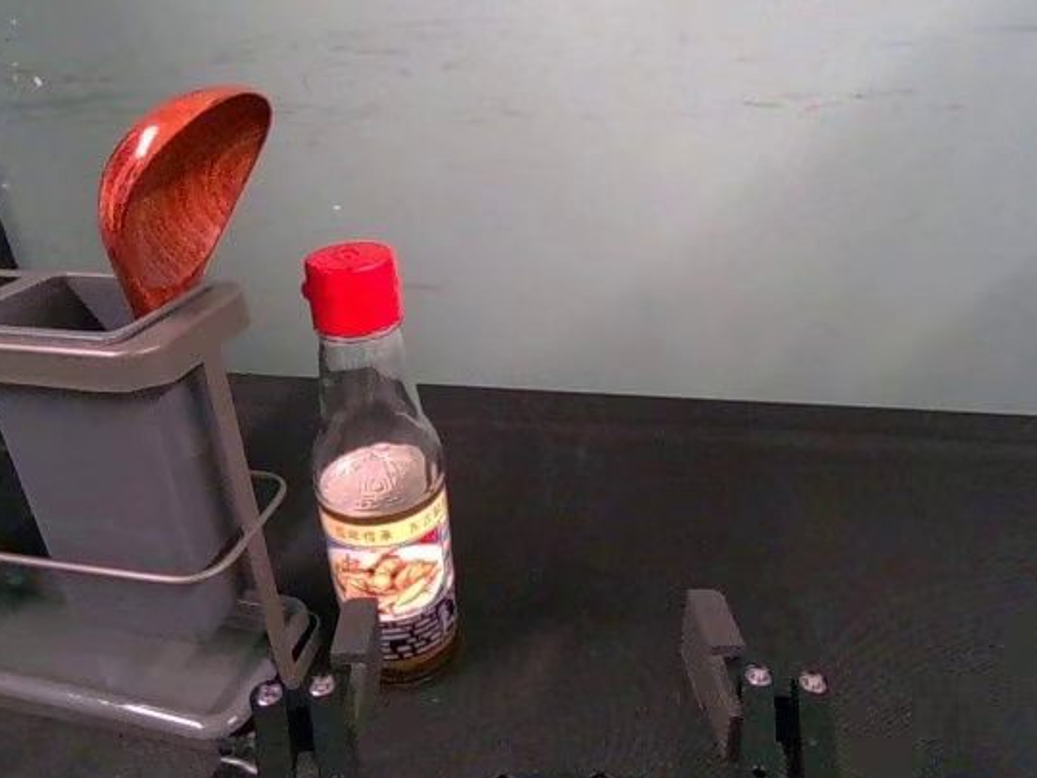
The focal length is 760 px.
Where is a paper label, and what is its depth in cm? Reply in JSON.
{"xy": [390, 561], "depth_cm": 28.8}
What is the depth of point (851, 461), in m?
0.419
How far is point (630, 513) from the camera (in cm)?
39.5
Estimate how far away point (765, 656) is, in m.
0.319
